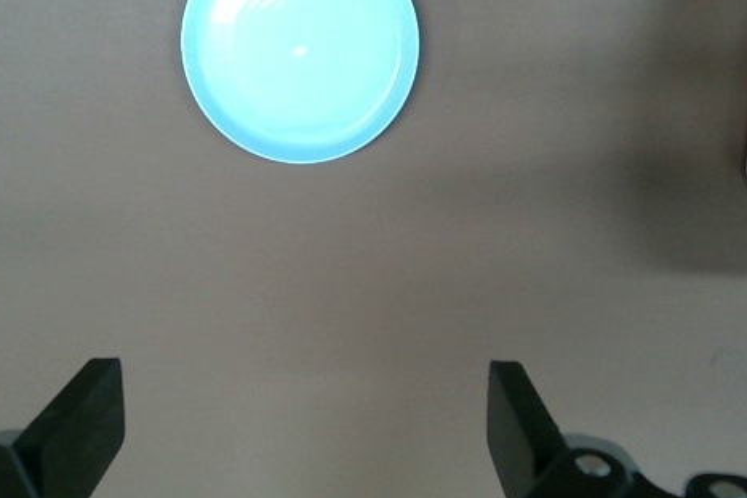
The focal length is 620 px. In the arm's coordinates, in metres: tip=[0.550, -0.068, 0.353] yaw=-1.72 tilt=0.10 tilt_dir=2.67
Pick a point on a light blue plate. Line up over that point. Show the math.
Light blue plate: pixel (301, 42)
Where the gripper would land: (345, 157)
Gap right in the picture: about -0.033 m
Gap up in the picture: about 0.095 m
Picture right, in the arm's axes = (cos(yaw), sin(yaw)) = (cos(-1.72), sin(-1.72)) = (-0.149, -0.989)
Picture up, in the arm's axes = (-sin(yaw), cos(yaw)) = (0.989, -0.149)
Move = gap right * picture right + gap up * picture up = -0.033 * (-0.149, -0.989) + 0.095 * (0.989, -0.149) = (0.099, 0.018) m
New position = tip + move = (0.550, -0.068) + (0.099, 0.018) = (0.649, -0.050) m
Distance to move = sqrt(0.099^2 + 0.018^2) = 0.101 m
Lined up to begin with (within 0.02 m)? 0.101 >= 0.02, so no
